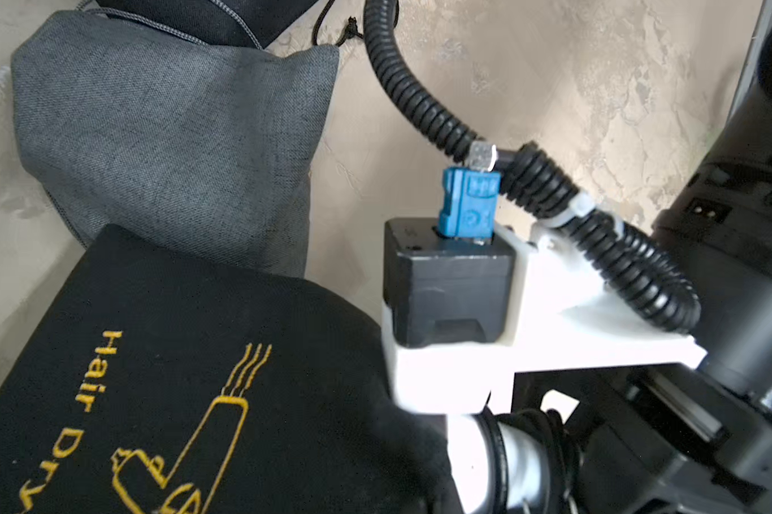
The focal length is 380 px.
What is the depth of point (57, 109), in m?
0.222
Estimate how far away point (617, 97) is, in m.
0.376
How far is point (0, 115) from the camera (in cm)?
27.2
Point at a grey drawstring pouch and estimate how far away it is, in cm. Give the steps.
Location: (168, 131)
Edges: (14, 95), (318, 140)
Apparent size = √((318 − 14)² + (140 − 95)²) = 307 px
Physical size ≈ 18.0 cm
Distance = focal length × physical size ÷ apparent size = 380 × 18.0 ÷ 307 = 22.3 cm
